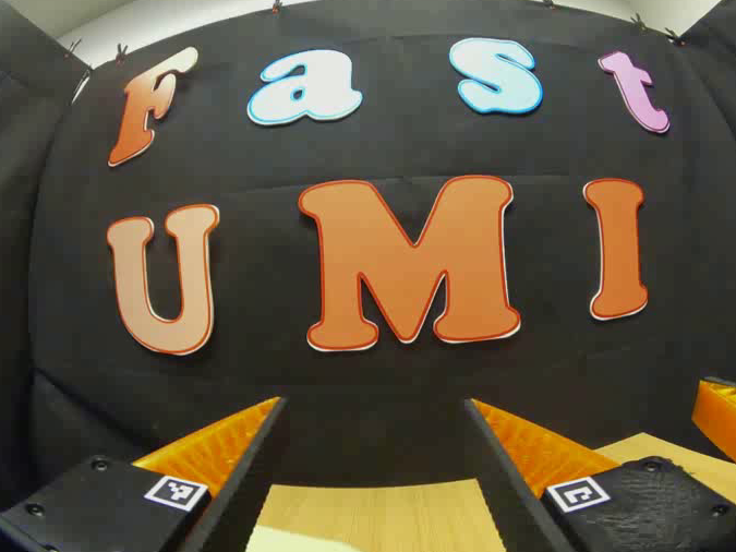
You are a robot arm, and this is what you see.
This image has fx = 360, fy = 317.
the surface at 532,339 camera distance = 39.0 cm
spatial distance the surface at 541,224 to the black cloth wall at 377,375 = 29.4 cm
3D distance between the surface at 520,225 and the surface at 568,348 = 19.4 cm
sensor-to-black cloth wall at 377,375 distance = 40.4 cm
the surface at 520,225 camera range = 38.9 cm
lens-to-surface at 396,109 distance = 40.9 cm
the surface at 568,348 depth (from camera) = 38.7 cm
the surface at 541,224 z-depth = 38.8 cm
